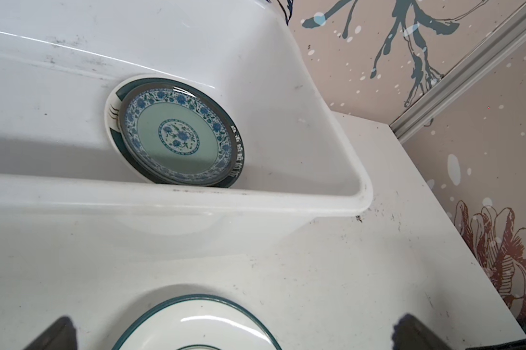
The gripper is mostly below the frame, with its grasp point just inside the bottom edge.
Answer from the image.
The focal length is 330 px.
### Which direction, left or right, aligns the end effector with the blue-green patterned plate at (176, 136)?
left

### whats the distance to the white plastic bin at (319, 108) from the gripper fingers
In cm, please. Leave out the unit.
28.6

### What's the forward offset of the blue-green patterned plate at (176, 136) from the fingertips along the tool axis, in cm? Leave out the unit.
30.5

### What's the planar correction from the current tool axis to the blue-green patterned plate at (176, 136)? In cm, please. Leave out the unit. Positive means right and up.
[-6.7, -8.3]

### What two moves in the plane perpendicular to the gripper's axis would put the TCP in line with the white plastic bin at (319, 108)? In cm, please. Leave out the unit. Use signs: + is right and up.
[9.6, -3.5]

